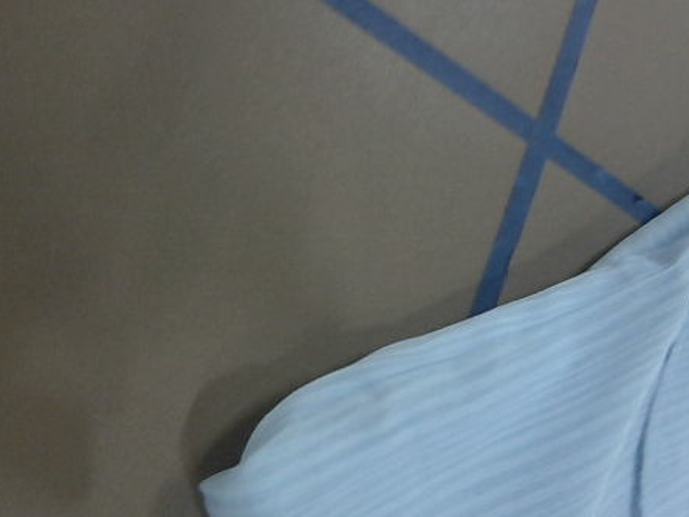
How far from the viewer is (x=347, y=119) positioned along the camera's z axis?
214 mm

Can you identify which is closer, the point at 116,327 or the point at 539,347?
the point at 116,327

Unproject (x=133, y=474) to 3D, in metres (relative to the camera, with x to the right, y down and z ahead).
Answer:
(-0.052, 0.054, 0.183)

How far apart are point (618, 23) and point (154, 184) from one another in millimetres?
186

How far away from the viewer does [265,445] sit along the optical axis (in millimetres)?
190

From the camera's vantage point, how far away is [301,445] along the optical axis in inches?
7.65

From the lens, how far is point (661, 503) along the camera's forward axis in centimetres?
25.9

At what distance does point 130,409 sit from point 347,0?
0.430 feet

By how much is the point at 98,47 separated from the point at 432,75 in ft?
0.333

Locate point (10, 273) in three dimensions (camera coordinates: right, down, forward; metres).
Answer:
(-0.078, 0.003, 0.171)

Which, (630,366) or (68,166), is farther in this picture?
(630,366)

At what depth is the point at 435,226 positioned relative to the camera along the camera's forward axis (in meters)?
0.227

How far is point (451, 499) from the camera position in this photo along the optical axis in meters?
0.217

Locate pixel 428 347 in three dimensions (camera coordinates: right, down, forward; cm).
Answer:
(2.5, 2.6, 21.4)

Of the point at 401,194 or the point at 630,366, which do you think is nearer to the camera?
the point at 401,194

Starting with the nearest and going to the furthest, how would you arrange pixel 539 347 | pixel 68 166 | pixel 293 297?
pixel 68 166 < pixel 293 297 < pixel 539 347

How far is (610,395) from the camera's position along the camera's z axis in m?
0.242

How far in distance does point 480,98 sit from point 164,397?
0.447 feet

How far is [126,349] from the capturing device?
0.183 metres

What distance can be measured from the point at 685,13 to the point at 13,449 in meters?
0.284

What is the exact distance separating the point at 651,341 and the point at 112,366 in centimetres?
17.7

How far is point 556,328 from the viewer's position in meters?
0.235

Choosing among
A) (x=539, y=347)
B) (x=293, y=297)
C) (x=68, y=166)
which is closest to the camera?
(x=68, y=166)
